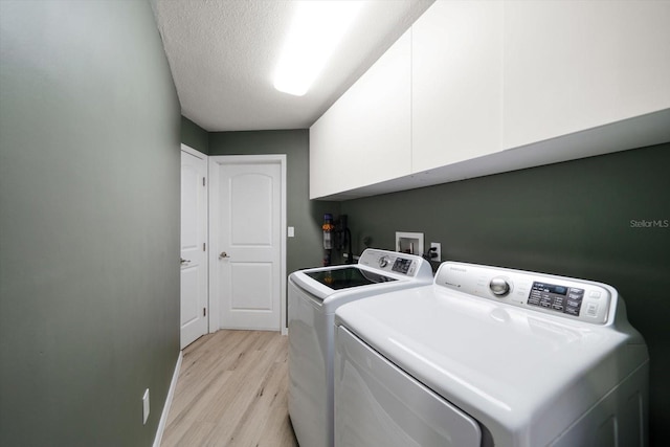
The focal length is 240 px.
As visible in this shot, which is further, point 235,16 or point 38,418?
point 235,16

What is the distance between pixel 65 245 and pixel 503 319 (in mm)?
1310

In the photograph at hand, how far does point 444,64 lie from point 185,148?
2430 mm

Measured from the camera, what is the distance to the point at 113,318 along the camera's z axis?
93 cm

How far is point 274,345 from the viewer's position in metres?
2.57

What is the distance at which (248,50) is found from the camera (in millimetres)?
1533

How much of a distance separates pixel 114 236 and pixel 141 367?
2.38 feet

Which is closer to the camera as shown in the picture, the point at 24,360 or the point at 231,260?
the point at 24,360

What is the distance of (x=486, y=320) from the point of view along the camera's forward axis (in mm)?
744

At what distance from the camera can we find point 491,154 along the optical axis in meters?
0.80

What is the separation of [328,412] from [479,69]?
144 cm

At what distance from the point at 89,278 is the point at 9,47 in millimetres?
633

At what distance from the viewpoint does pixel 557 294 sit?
770 millimetres

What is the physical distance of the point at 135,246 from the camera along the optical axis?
1164 mm

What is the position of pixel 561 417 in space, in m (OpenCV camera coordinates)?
(0.41, 0.35, 0.44)

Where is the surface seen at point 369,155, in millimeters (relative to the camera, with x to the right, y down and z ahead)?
(203, -405, 1433)

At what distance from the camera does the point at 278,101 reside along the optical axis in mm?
2121

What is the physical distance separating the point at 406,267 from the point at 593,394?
2.95 feet

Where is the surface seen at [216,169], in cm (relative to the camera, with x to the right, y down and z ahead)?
(-140, -64, 284)

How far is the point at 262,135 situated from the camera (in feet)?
9.21

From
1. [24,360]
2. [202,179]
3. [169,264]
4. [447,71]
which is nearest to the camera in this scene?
[24,360]

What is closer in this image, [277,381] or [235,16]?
[235,16]

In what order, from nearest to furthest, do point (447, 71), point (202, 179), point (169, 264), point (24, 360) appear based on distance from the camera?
1. point (24, 360)
2. point (447, 71)
3. point (169, 264)
4. point (202, 179)
